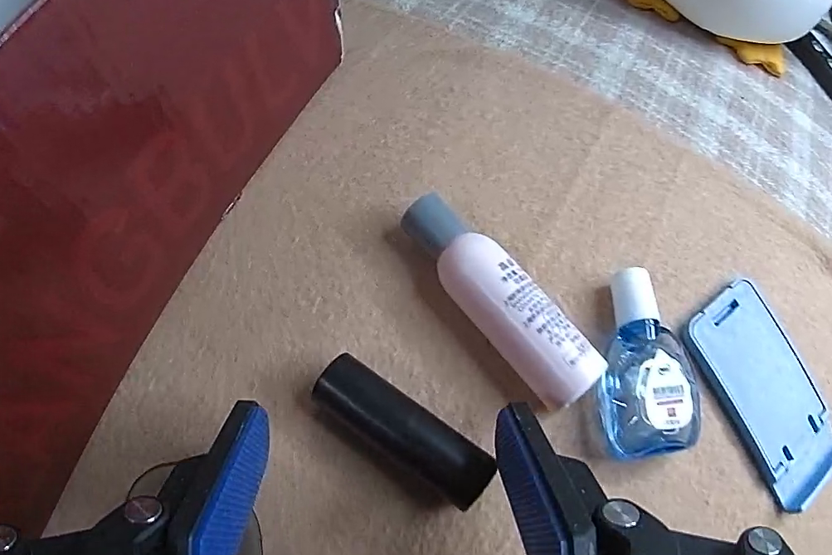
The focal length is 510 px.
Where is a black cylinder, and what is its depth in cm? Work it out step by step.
Location: (403, 444)
Edge pixels: (321, 373), (484, 490)
Size in the image = √((484 - 321)² + (490 - 373)²) = 201 px
Real size ≈ 5.2 cm
Distance from the camera = focal length × real size / size in the image = 510 × 5.2 / 201 = 13.2 cm
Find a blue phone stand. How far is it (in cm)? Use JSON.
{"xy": [764, 394], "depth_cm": 12.9}
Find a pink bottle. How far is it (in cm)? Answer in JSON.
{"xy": [503, 311], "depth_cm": 13.2}
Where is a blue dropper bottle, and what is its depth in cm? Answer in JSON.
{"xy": [648, 386], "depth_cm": 12.3}
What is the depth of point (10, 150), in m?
0.08
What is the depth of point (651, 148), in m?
0.17
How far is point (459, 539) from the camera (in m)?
0.13
